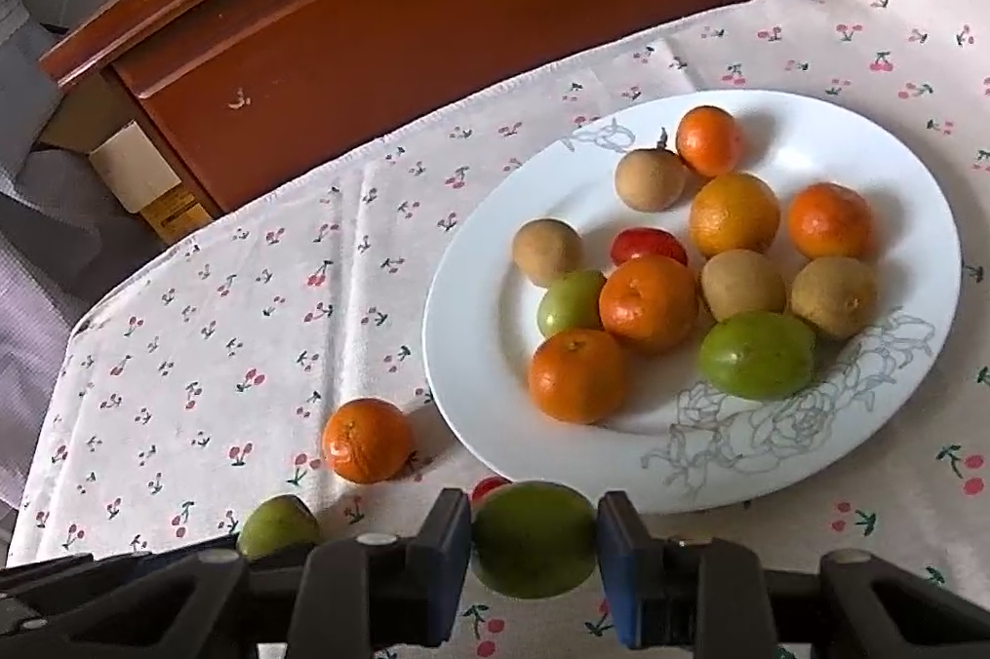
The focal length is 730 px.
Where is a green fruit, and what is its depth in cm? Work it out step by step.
Position in the image: (759, 352)
Edge pixels: (753, 398), (759, 311)
Size in the image = √((759 − 753)² + (398 − 311)²) = 87 px
Physical size ≈ 2.6 cm
Depth = focal length × physical size / size in the image = 730 × 2.6 / 87 = 21.8 cm
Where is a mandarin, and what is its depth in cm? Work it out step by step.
Position in the image: (579, 365)
Edge pixels: (528, 376), (626, 376)
Size in the image = 626 − 528 = 98 px
Physical size ≈ 3.2 cm
Depth = focal length × physical size / size in the image = 730 × 3.2 / 98 = 23.8 cm
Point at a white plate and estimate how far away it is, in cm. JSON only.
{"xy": [683, 445], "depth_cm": 21.6}
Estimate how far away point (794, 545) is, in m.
0.19
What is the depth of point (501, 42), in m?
0.39
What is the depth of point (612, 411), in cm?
23.1
